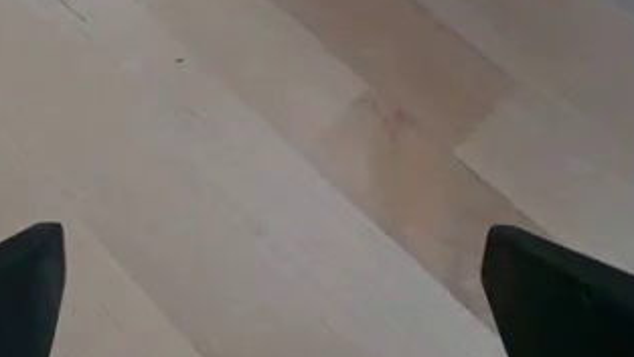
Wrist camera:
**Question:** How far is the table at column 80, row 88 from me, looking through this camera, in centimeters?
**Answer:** 31.5

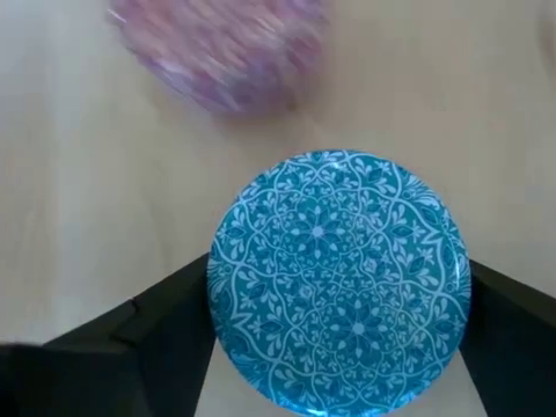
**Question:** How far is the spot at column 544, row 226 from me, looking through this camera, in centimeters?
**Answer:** 11.2

